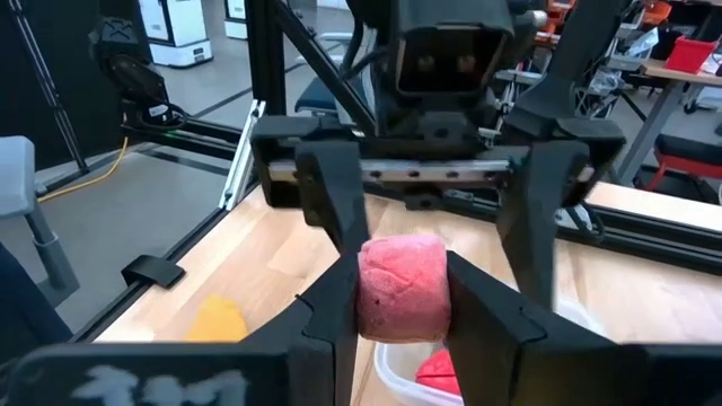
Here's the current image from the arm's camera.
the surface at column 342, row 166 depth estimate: 0.163 meters
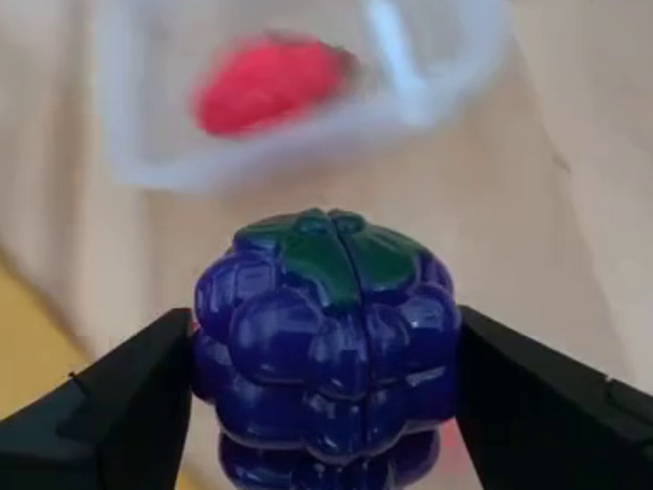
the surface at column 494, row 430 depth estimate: 0.088 meters
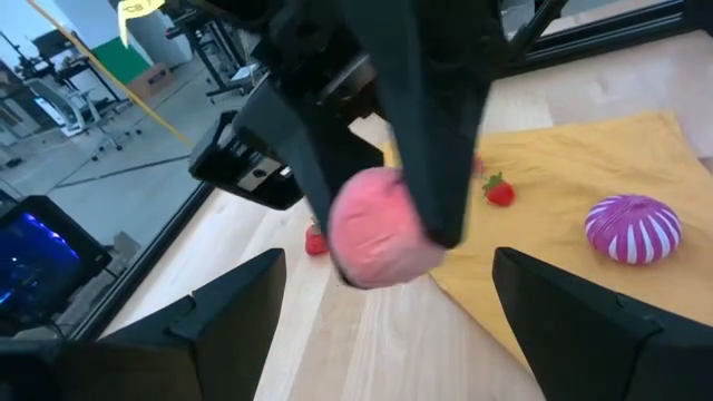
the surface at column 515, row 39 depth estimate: 0.524 meters
